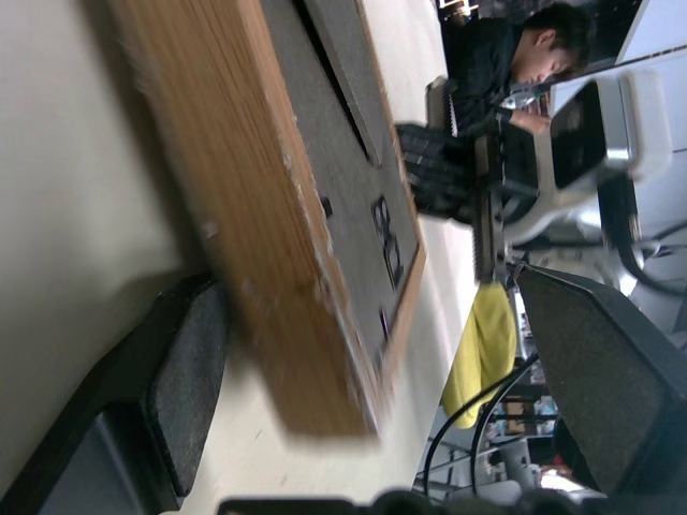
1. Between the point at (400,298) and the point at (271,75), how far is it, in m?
0.092 m
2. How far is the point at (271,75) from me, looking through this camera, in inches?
3.0 in
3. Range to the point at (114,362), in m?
0.066 m
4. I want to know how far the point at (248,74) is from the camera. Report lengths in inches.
2.9 in
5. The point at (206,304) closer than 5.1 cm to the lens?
No
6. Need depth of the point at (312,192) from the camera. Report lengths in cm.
8.4 cm
